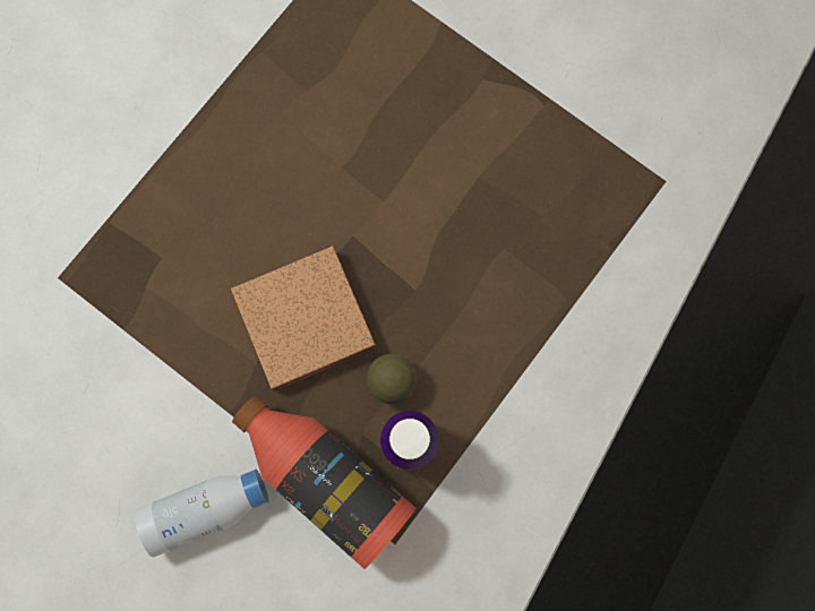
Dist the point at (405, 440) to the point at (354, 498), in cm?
7.2
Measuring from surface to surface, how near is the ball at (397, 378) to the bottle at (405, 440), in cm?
1.1
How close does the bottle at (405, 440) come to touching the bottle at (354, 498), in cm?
1.4
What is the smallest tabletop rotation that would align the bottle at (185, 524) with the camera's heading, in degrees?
68
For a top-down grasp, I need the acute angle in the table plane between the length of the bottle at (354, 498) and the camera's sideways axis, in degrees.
41
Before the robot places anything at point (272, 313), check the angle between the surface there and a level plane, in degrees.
0
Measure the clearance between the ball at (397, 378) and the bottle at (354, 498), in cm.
4.7
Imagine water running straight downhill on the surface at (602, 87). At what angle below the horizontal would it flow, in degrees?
0
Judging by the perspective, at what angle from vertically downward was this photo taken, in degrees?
10
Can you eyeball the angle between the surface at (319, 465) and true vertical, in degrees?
75
